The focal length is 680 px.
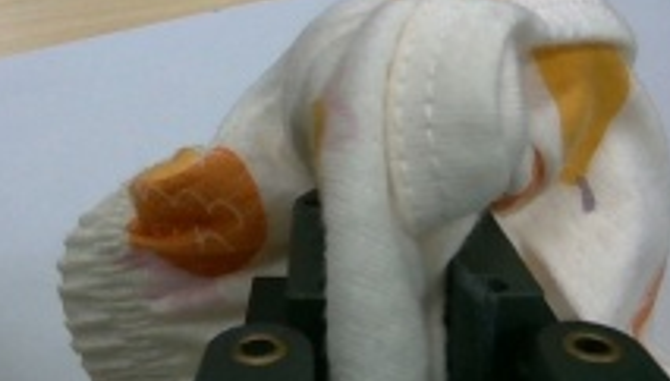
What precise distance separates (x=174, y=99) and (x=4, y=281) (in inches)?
5.64

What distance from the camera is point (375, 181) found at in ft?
0.27

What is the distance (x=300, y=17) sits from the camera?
46.5cm

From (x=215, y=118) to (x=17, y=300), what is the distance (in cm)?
14.8

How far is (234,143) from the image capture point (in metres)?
0.12

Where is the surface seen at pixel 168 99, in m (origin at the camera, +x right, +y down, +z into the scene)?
(-0.094, -0.052, 0.384)

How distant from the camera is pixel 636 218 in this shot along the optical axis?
12.6cm

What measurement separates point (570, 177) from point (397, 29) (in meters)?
0.05

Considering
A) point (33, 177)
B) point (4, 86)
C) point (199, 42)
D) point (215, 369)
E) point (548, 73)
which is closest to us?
point (215, 369)

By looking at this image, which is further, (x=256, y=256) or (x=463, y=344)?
(x=256, y=256)

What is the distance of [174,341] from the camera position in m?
0.13

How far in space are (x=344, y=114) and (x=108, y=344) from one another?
0.07m

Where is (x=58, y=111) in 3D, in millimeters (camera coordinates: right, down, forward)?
(-148, -42, 361)

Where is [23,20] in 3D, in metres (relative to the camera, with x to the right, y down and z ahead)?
(-0.205, -0.112, 0.442)

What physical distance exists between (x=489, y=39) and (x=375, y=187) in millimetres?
26

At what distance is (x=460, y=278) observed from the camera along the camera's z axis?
83mm

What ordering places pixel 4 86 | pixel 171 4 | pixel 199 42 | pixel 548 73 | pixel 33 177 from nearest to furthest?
pixel 548 73
pixel 33 177
pixel 4 86
pixel 199 42
pixel 171 4

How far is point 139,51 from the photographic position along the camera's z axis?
407 millimetres

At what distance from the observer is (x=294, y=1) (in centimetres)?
47.6

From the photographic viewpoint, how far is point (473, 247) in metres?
0.09

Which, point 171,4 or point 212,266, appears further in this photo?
point 171,4

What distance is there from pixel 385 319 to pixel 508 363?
0.01 meters

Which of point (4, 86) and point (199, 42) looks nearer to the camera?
point (4, 86)
